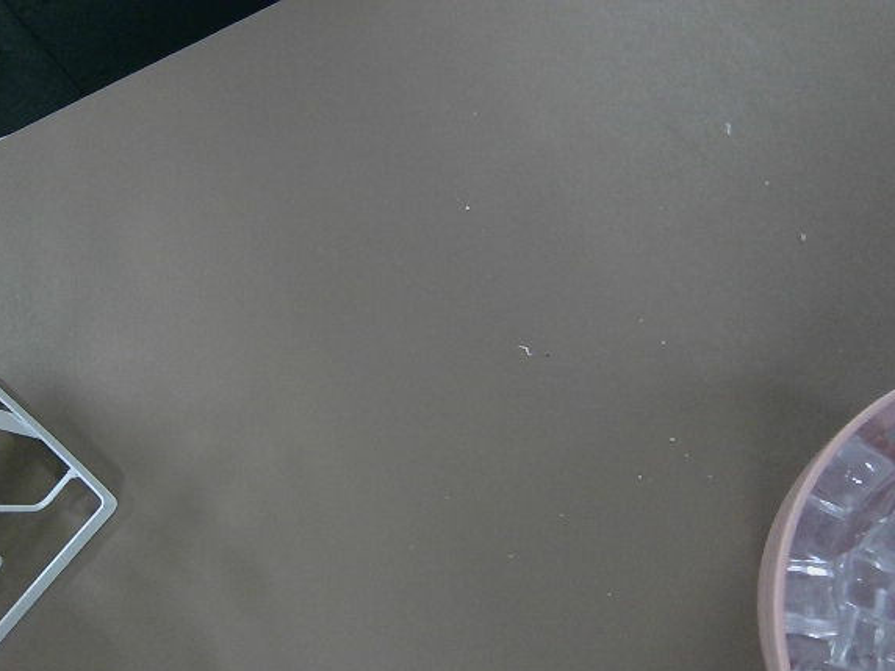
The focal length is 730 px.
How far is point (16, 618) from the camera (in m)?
0.378
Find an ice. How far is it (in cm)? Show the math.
Location: (809, 595)
Endpoints: (812, 560), (812, 635)
Apparent span = 635 - 560 = 75 px
True span: about 2.7 cm
Depth = focal length * true span / apparent span = 730 * 2.7 / 75 = 26.3 cm
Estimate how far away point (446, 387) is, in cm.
38.3
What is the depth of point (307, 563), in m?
0.371
